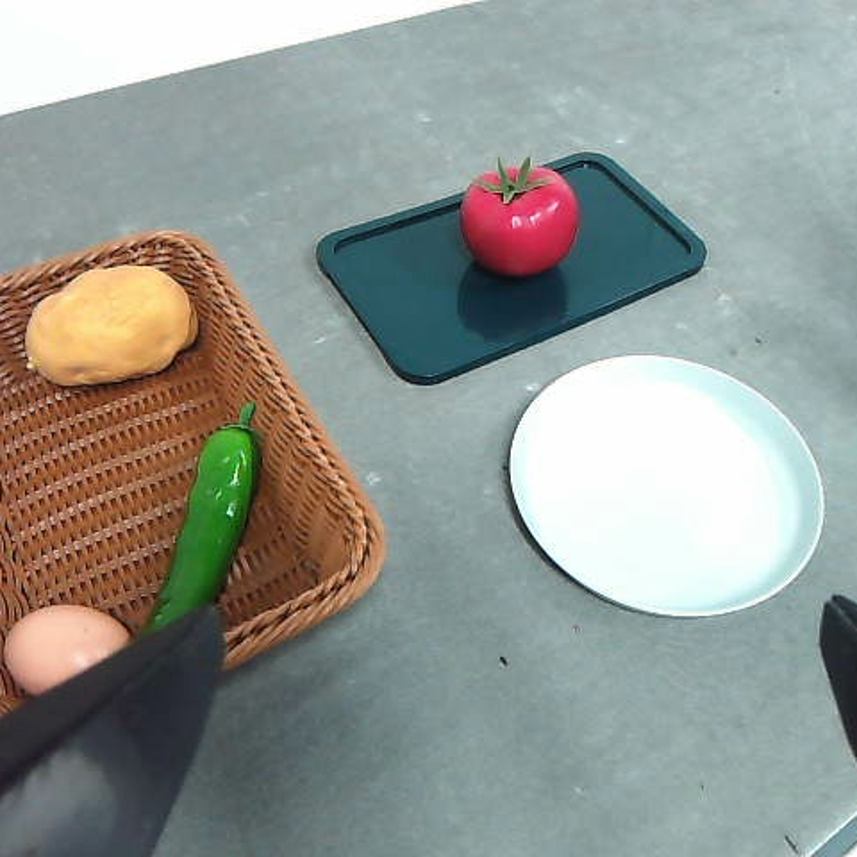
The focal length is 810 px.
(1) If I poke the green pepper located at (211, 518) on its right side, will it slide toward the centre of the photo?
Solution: no
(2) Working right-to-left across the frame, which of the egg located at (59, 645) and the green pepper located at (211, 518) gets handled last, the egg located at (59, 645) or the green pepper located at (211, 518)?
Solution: the egg
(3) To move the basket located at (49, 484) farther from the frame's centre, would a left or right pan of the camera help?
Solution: right
